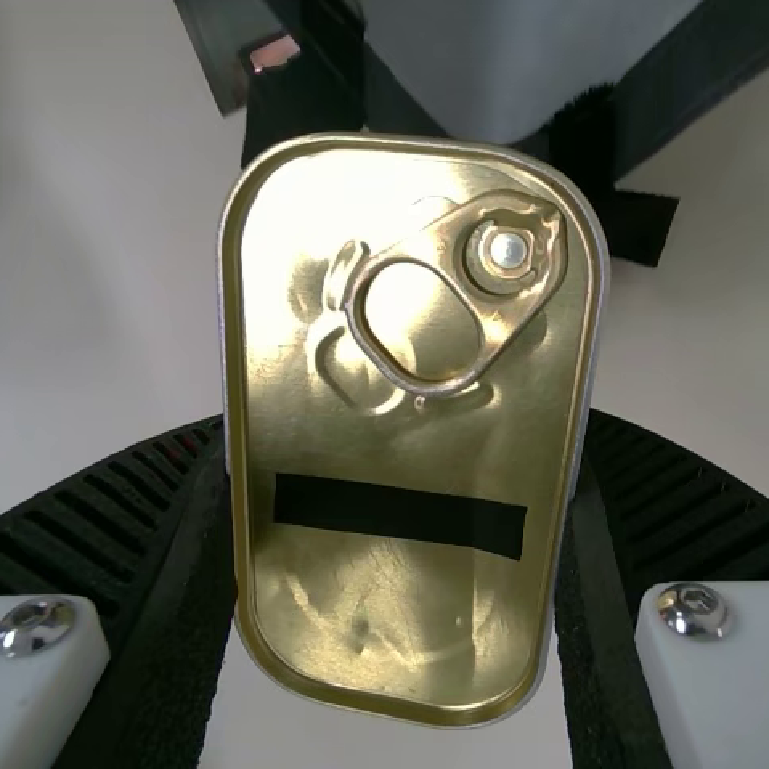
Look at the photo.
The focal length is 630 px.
Does the tin measure wider than 22mm across? Yes or no?
=> Yes
longest dimension the tin
=> around 89mm
depth from camera for the tin
=> About 98mm.
